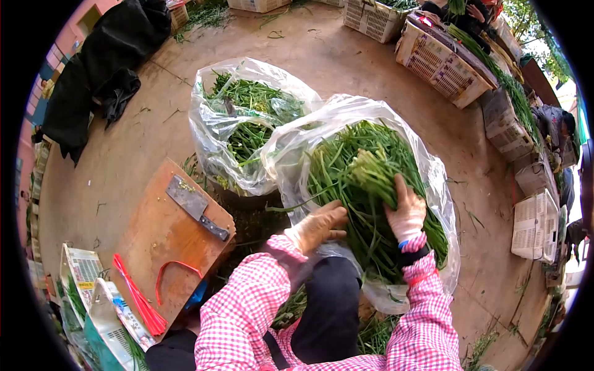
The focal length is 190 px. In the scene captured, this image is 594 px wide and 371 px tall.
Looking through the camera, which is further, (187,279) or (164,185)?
(164,185)

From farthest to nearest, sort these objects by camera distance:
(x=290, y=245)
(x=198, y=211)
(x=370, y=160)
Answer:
(x=198, y=211), (x=370, y=160), (x=290, y=245)

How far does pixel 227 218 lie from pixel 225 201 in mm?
323

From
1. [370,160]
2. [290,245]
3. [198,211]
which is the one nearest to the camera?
[290,245]

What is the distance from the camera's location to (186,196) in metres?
0.47

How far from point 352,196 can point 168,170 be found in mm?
567

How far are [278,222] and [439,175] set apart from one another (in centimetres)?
60.1

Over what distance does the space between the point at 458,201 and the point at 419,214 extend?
2.267 feet

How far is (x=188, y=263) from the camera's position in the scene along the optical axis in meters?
0.43

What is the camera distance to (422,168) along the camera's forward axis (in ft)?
1.29

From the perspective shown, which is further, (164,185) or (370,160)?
(164,185)

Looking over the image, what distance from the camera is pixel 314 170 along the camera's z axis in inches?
20.47

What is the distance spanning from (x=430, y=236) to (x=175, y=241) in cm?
70.5

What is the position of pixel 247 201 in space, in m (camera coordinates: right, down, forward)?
(-0.235, 0.054, 0.738)

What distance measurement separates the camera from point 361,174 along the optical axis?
0.41 meters

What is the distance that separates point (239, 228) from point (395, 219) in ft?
1.95

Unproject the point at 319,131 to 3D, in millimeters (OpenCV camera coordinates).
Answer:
(33, -134, 444)

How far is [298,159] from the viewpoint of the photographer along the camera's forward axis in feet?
1.76

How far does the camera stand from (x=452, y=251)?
363mm

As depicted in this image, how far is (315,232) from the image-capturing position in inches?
13.89

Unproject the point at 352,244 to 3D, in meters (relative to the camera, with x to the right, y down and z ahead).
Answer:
(0.124, 0.152, 0.479)

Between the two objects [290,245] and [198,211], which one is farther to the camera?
[198,211]

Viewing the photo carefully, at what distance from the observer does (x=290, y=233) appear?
357 mm
